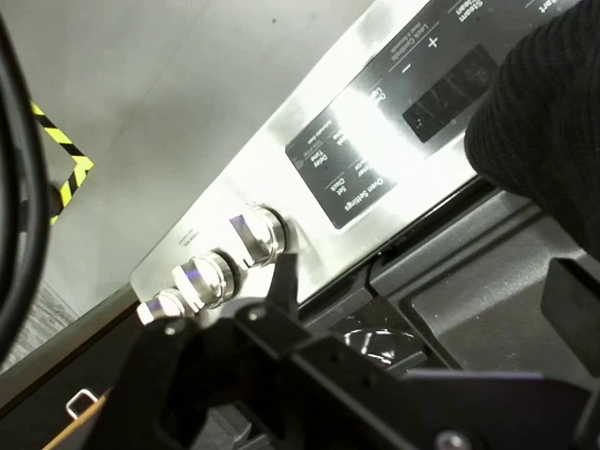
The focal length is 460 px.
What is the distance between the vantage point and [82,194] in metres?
1.73

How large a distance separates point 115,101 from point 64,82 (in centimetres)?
20.5

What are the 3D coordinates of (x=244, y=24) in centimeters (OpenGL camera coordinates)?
(-14.9, 54.2, -125.5)

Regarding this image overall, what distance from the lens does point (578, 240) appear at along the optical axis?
20.3 centimetres

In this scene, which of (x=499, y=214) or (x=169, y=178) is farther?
(x=169, y=178)

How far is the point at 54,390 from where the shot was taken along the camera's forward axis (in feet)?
3.10

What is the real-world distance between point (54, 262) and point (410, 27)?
1.98 metres

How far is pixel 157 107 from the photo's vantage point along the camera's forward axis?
146.6 centimetres

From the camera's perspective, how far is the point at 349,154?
1.088 ft

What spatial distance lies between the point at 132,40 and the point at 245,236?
1.28 m

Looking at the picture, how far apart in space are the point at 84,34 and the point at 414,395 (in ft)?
5.51

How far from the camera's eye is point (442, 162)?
0.958 feet

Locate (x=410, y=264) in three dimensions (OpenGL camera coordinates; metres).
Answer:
(0.073, -0.026, -0.298)

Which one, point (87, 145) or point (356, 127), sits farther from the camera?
point (87, 145)

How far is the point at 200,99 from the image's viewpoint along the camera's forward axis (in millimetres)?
1394

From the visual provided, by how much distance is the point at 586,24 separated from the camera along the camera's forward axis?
0.16m

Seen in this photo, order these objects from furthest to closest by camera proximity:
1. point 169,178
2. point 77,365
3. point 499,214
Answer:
point 169,178
point 77,365
point 499,214

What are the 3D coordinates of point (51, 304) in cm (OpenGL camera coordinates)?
(-88.7, -28.5, -173.8)

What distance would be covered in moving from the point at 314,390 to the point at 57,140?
1794 mm

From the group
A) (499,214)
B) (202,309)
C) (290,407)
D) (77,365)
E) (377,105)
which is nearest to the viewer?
(290,407)

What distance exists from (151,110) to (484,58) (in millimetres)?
1365

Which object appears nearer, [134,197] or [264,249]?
[264,249]

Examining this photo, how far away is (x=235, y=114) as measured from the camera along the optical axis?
4.480 ft
